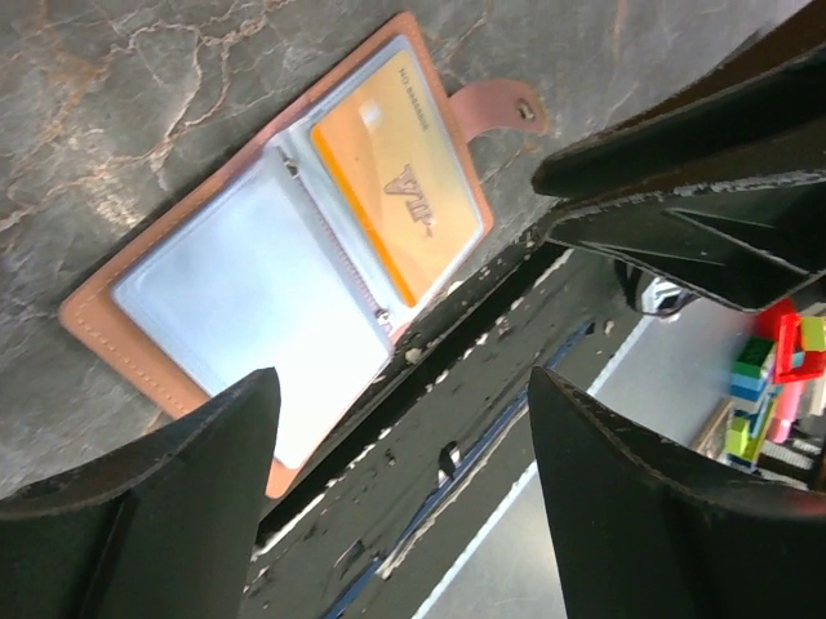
To keep a napkin apart from the card holder at 285,271, which side of the photo, right or left, should it be placed on?
Answer:
Right.
Should the camera swing right or left to carry the card holder at 285,271 away from the centre of the view?
Answer:
Right.
